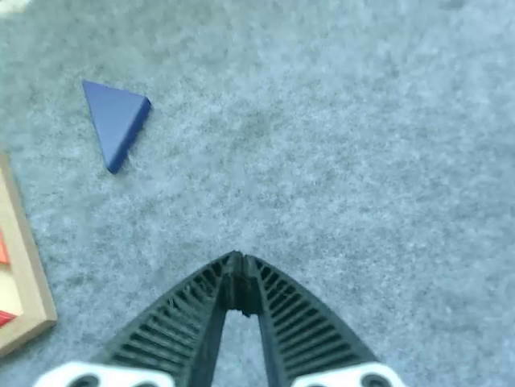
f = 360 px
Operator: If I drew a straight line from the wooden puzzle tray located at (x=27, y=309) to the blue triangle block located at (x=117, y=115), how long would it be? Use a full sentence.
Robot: Between the wooden puzzle tray located at (x=27, y=309) and the blue triangle block located at (x=117, y=115), the distance is 0.109 metres.
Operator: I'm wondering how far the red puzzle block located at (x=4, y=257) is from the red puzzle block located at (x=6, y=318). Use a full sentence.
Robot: The distance of the red puzzle block located at (x=6, y=318) from the red puzzle block located at (x=4, y=257) is about 0.031 metres.
